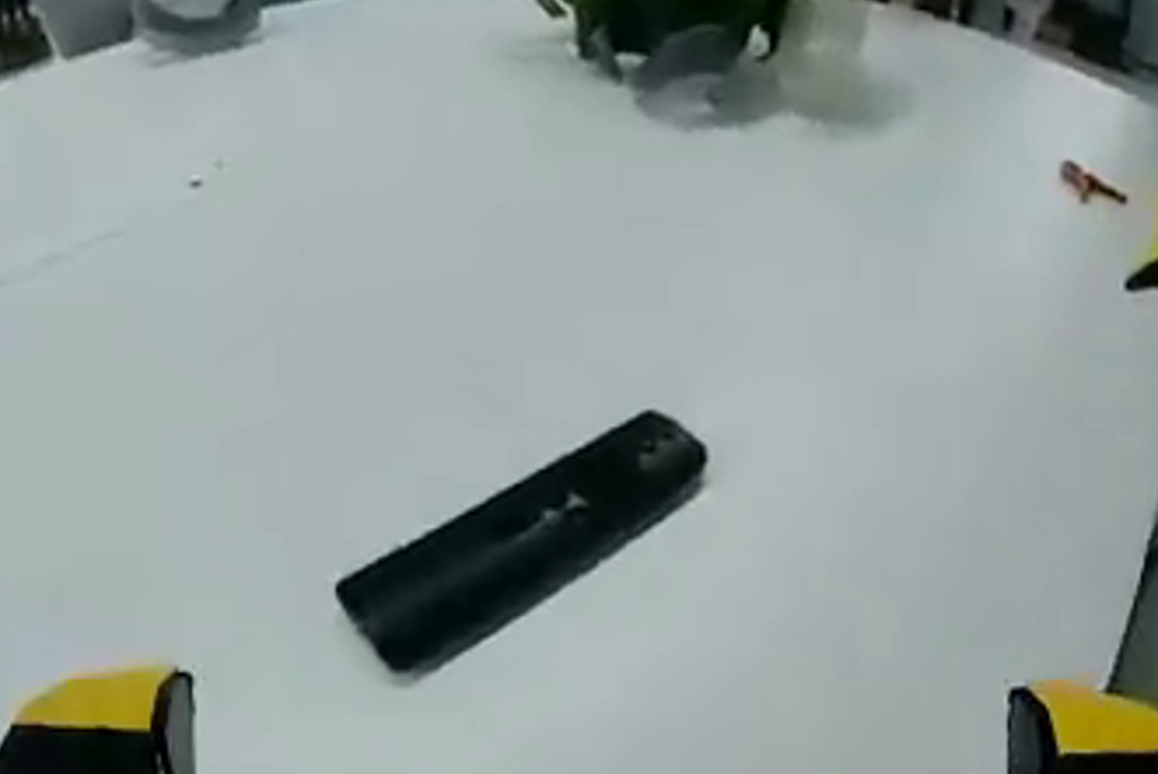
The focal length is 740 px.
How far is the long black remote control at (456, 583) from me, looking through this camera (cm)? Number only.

22.6

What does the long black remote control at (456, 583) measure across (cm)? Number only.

3.9

